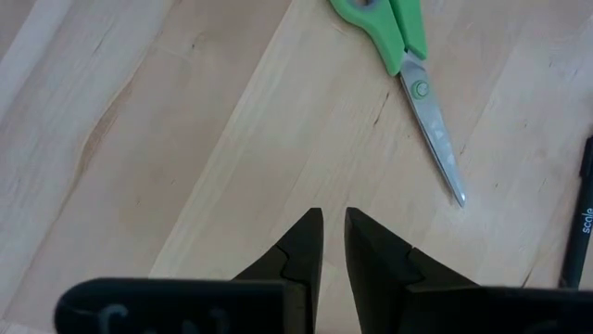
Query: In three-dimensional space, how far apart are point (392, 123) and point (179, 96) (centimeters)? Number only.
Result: 12.0
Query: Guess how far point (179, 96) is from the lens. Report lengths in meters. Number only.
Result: 0.147
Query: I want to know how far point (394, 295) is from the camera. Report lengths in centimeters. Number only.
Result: 5.7
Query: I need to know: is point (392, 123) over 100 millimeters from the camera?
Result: Yep.
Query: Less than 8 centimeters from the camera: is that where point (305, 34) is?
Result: Nope.
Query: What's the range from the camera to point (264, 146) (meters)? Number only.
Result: 0.160
